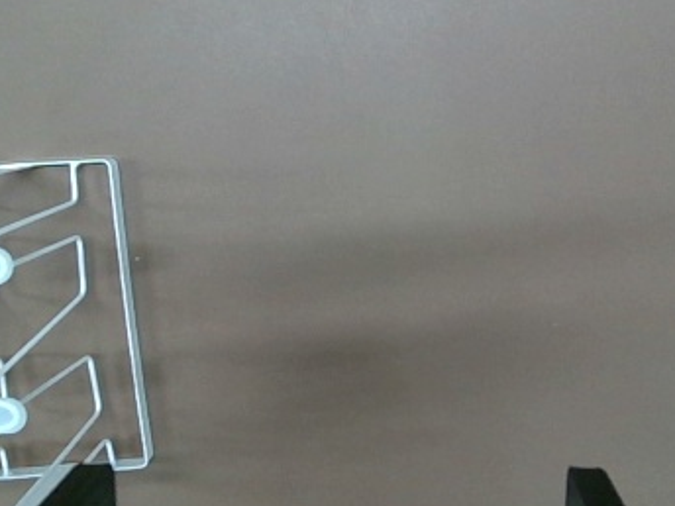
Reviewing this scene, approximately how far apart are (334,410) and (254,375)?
0.064 meters

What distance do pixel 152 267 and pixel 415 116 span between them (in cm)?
21.4

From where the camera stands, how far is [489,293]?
1.776 feet

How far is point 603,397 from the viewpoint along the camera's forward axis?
0.554 metres

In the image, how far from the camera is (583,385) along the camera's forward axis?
21.77 inches

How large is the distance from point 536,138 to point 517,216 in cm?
5.7

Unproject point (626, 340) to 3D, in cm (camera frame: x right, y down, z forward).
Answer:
(21.0, 6.3, 54.4)

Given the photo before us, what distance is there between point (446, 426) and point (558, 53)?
27.9 cm

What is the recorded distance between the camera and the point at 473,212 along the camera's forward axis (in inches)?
20.83

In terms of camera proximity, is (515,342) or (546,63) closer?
(546,63)

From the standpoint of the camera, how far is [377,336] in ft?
1.815

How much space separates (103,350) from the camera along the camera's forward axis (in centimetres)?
56.6

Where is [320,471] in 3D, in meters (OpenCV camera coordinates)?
(-0.011, 0.161, 0.579)

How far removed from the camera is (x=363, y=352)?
55.6cm

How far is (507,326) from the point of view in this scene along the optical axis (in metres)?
0.546

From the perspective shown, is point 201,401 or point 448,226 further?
point 201,401

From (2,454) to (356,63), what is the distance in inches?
15.06

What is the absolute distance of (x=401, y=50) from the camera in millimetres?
507

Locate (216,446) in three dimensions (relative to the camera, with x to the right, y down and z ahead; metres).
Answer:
(-0.087, 0.141, 0.579)

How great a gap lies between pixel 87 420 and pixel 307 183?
0.782 feet
